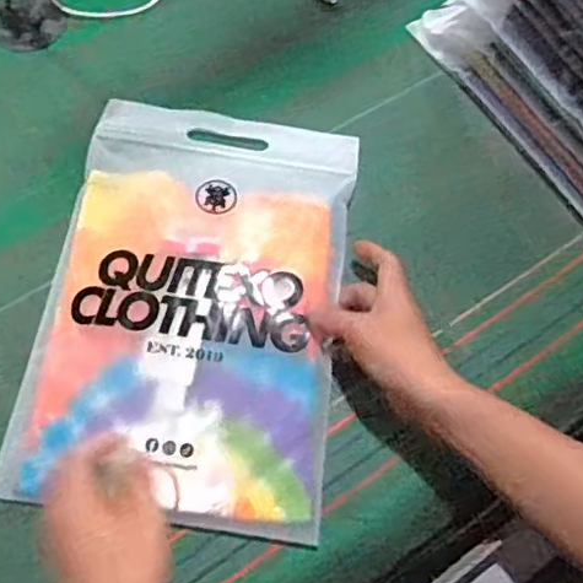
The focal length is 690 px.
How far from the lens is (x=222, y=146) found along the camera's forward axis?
0.64 m

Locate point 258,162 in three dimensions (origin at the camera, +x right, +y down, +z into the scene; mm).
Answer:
(-31, -121, 637)

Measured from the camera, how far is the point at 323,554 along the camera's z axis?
565 millimetres

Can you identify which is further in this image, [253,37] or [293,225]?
[253,37]

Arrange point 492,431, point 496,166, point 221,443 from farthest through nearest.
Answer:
point 496,166, point 221,443, point 492,431

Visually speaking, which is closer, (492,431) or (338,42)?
(492,431)

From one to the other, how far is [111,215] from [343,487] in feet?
0.97

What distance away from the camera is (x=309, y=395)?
566 mm

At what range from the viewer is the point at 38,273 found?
60.7 centimetres

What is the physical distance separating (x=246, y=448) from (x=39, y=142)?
0.35 metres

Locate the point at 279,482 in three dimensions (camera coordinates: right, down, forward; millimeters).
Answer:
(-10, 142, 550)

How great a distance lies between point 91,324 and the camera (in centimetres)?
57.8

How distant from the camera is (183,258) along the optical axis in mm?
587

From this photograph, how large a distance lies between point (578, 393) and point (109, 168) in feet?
1.51

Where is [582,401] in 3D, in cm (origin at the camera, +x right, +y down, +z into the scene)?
(25.4, 9.4, 62.8)

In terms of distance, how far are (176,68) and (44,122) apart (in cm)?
14.1

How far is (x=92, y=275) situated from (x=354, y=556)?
0.30 metres

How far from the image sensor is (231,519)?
0.54 m

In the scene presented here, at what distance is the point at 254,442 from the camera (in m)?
0.55

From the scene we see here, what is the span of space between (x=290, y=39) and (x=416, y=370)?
38.9cm

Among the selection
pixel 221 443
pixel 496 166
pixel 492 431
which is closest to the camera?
pixel 492 431

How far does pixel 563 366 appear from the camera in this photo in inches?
24.77

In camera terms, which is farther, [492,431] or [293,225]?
[293,225]
